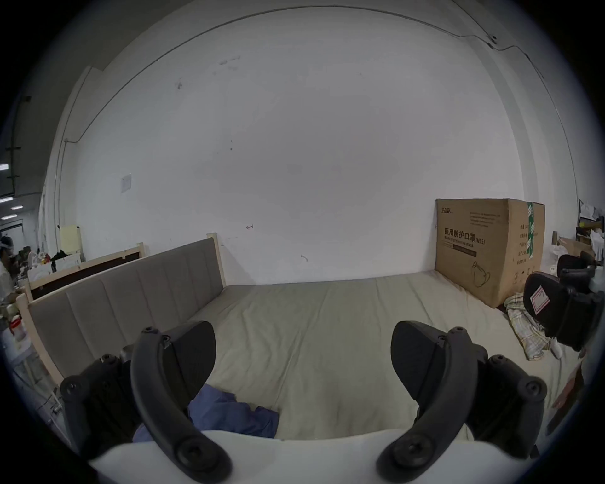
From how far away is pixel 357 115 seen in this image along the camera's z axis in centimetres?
90.6

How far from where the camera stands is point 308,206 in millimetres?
1057

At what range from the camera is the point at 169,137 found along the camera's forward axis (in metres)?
1.035

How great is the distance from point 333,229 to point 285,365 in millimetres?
794

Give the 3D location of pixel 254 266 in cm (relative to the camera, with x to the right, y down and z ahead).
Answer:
(-32.3, 15.6, 116.1)

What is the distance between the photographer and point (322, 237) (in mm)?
1084

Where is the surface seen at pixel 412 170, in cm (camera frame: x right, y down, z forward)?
(69.3, -46.1, 94.1)

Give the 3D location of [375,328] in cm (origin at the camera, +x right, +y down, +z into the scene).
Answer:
(27.6, 32.4, 59.4)

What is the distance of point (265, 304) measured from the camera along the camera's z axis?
0.885 meters

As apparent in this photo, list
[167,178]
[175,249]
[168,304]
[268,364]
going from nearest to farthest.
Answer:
1. [268,364]
2. [168,304]
3. [175,249]
4. [167,178]

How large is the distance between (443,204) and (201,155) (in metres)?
1.675

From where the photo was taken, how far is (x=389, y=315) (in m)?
0.657

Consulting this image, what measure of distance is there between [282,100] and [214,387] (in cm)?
147.5

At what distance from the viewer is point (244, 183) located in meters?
1.065

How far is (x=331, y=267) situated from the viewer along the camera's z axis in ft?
3.654

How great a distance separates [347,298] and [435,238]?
76.6 cm

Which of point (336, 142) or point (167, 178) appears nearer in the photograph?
point (336, 142)

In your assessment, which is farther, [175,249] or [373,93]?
[373,93]

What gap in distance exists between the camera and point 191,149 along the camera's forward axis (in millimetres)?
1047

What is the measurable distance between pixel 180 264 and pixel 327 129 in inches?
44.22

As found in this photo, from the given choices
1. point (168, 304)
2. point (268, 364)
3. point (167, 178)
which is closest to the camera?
point (268, 364)

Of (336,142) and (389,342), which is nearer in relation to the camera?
(389,342)

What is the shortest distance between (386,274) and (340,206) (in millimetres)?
542
